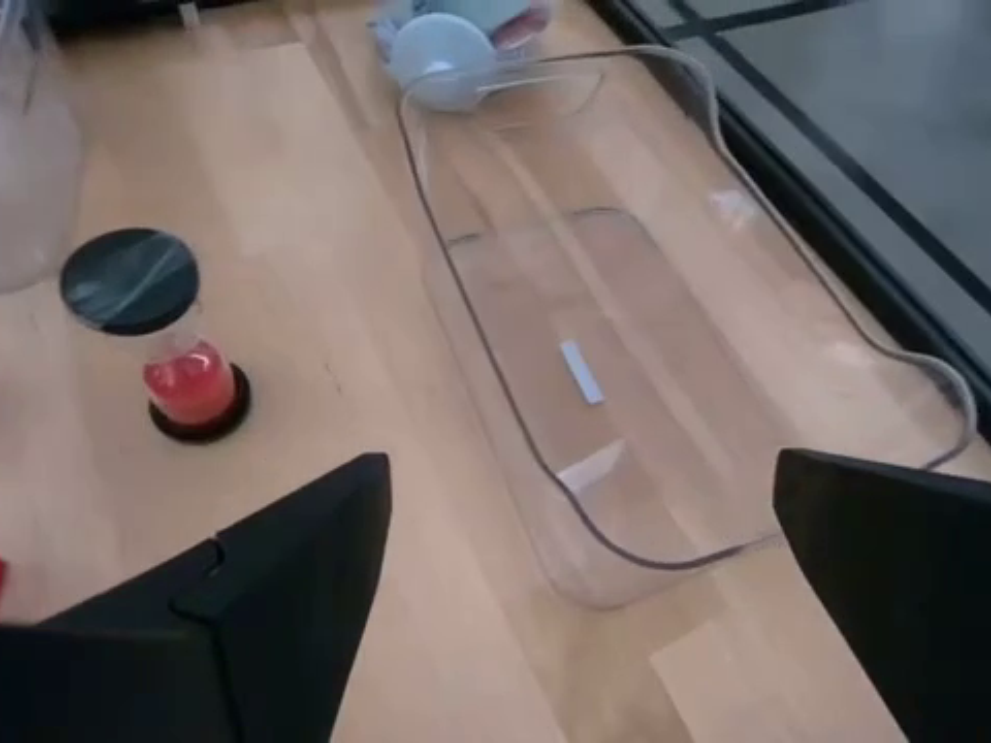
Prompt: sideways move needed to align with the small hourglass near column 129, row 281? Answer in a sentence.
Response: To line the gripper up with the small hourglass, it needs to move 16 cm left.

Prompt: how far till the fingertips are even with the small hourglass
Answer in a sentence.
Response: Moving straight along its axis, the tool tip reaches the level of the small hourglass after 14 cm.

